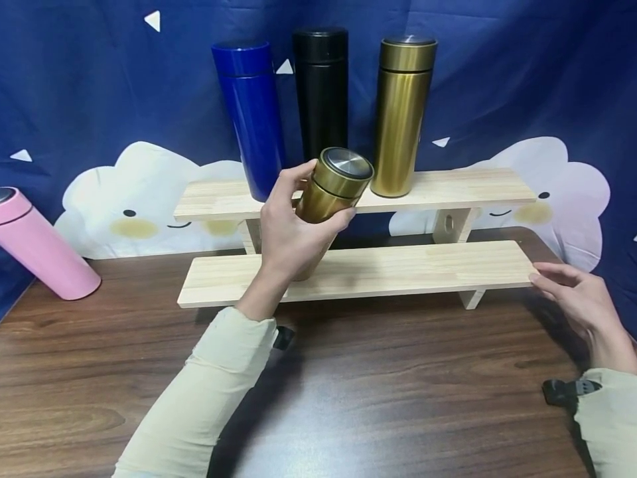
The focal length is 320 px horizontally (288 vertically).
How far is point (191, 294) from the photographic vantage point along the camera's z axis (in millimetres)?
496

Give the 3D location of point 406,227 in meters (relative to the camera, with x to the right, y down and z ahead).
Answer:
(0.188, -0.028, 0.664)

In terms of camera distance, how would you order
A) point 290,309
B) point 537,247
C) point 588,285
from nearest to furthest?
point 588,285
point 290,309
point 537,247

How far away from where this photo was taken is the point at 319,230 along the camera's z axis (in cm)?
34.2

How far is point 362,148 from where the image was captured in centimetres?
48.6

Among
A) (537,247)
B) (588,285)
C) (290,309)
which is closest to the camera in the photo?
(588,285)

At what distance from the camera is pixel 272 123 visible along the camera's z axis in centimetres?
42.3

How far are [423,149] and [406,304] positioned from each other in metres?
0.288

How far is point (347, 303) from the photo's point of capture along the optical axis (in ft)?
1.763

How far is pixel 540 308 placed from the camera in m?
0.511

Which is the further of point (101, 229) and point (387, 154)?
point (101, 229)

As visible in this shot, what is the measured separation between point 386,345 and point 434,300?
12.6 cm

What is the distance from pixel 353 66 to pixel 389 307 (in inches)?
16.26

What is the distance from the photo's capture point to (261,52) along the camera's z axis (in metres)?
0.361

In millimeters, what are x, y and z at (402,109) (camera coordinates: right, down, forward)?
(107, -183, 397)

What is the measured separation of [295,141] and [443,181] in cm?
25.8

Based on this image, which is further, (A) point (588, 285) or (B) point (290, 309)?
(B) point (290, 309)

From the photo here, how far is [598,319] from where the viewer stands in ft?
1.204

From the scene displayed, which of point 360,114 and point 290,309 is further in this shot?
point 290,309

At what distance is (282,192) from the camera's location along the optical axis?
327 millimetres

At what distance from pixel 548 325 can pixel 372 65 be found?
1.706 ft

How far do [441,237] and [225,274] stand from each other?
41.2cm

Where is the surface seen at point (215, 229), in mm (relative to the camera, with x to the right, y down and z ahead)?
(-202, -21, 644)
